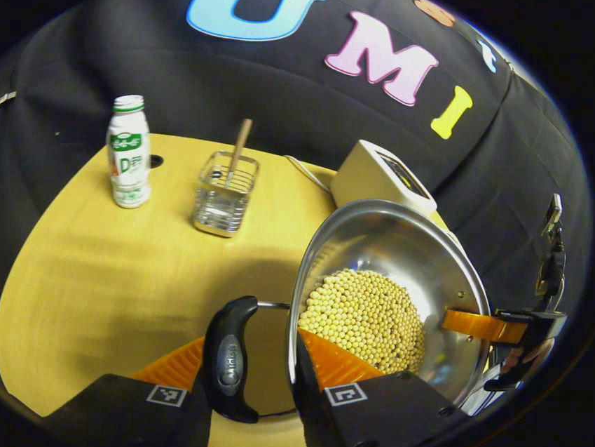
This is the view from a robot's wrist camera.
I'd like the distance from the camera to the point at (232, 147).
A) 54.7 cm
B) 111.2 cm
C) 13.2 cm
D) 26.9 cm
A) 54.7 cm
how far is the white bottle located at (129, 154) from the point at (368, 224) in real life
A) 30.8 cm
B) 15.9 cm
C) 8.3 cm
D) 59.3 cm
A) 30.8 cm
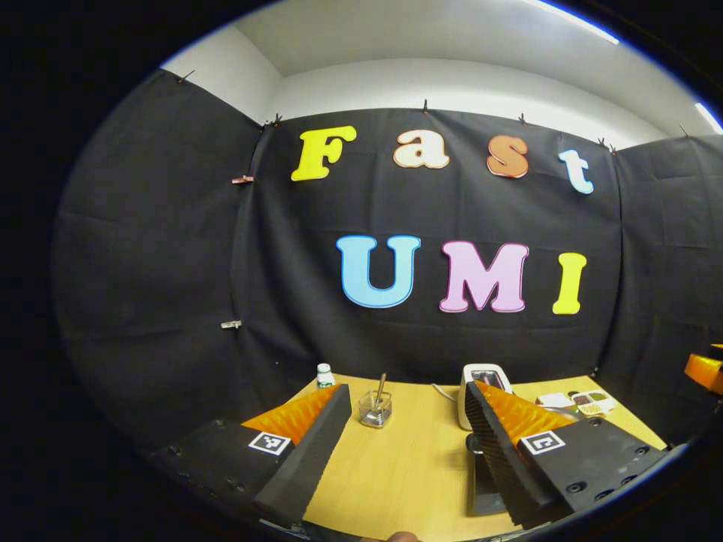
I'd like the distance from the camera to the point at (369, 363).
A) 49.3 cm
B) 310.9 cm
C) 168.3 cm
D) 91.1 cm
D) 91.1 cm
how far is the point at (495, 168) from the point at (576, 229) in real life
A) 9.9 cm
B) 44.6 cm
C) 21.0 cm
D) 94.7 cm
B) 44.6 cm
